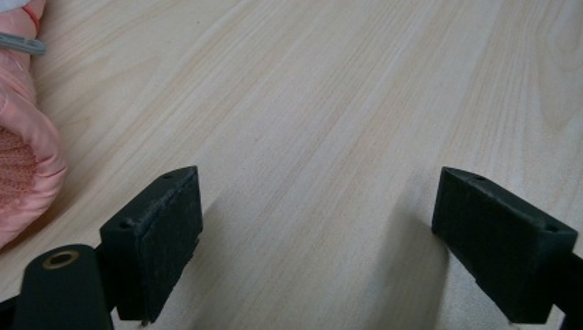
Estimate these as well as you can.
If you measured straight from pixel 227,25 to the pink cuff near 24,165 with a ruler, what would you get in centimeters? Answer in a sentence.

The pink cuff near 24,165 lies at a distance from pixel 227,25 of about 10.8 centimeters.

If you measured straight from pixel 61,176 to pixel 480,206 with a ruler, what would you get in centimeters? Answer in a sentence.

Pixel 480,206 lies at a distance from pixel 61,176 of about 12.1 centimeters.

If you measured straight from pixel 231,209 to pixel 139,175 with a ruler, what would you get in centimeters? Answer in a sentence.

Pixel 139,175 lies at a distance from pixel 231,209 of about 3.9 centimeters.

